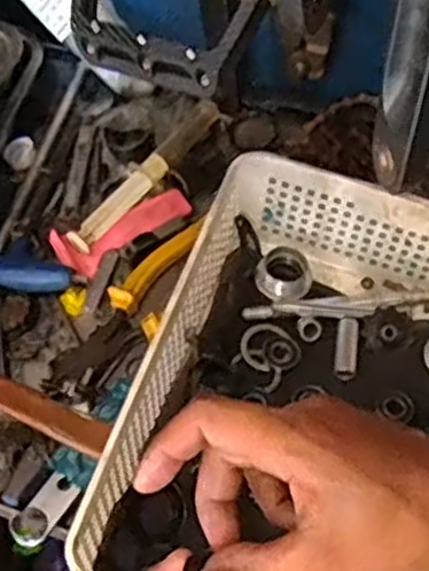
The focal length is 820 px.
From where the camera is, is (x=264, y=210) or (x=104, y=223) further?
(x=104, y=223)

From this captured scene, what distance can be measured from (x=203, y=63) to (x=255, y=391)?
0.849 ft

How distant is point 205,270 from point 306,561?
0.302 m

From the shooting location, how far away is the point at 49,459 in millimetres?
580

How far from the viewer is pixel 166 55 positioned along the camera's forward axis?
1.266 feet

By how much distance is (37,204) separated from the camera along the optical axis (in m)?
0.739

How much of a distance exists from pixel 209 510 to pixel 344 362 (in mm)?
244

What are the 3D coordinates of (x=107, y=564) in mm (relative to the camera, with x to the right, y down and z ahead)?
(-68, 176, 499)

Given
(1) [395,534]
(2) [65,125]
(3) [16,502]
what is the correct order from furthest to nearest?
1. (2) [65,125]
2. (3) [16,502]
3. (1) [395,534]

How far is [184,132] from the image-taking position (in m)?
0.768

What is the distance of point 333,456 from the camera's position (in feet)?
1.046

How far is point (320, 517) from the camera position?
1.064 ft

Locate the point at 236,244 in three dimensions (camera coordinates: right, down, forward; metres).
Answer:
(0.017, -0.029, 0.625)

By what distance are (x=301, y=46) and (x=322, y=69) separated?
1.01 inches

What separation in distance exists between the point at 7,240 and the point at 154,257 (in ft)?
0.434

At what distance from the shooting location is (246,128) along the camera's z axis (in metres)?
0.763

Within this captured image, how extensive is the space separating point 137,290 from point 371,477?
0.377m

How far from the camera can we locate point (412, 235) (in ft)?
1.985

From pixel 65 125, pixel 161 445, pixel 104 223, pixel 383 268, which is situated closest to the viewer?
pixel 161 445

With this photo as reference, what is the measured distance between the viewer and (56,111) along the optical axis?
2.578 ft

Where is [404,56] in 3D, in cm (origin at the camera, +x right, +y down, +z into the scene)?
(8.0, -9.4, 35.9)

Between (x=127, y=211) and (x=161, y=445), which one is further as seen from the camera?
(x=127, y=211)

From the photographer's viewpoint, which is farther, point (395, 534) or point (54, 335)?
point (54, 335)
